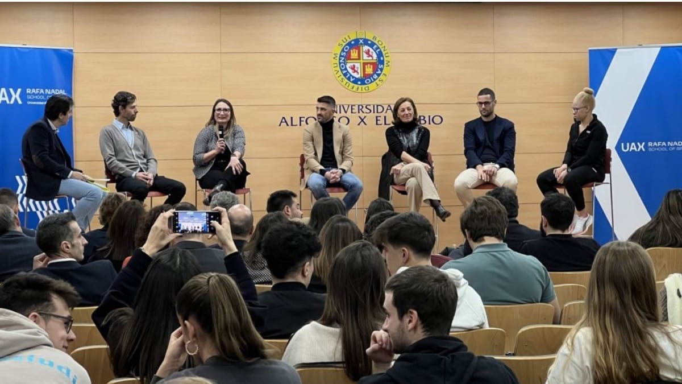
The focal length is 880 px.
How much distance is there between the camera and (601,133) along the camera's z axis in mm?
8242

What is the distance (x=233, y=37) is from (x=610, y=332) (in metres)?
7.48

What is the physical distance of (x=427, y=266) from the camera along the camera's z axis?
2568 millimetres

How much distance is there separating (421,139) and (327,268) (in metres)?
4.64

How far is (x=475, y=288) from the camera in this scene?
13.6 feet

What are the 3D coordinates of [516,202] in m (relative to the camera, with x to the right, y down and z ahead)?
(1.21, 0.07, 6.04)

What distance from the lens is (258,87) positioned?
955cm

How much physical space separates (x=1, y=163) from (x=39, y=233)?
4.67 m

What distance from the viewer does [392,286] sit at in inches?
99.2

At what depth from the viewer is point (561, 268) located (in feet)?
17.1

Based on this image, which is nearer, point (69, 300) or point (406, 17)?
point (69, 300)

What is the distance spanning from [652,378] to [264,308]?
4.28ft

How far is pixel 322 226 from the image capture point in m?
5.55

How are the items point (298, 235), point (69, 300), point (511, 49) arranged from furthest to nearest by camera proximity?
1. point (511, 49)
2. point (298, 235)
3. point (69, 300)

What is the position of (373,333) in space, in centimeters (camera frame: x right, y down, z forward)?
(10, 42, 261)

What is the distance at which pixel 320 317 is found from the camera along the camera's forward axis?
129 inches

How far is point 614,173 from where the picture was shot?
938cm

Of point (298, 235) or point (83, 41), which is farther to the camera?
point (83, 41)

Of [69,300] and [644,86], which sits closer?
[69,300]

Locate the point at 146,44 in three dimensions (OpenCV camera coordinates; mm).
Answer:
(-2090, -1580, 9406)

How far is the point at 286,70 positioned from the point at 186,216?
6.20 meters

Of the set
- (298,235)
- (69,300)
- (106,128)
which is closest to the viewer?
(69,300)

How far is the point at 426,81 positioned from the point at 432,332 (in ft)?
24.6
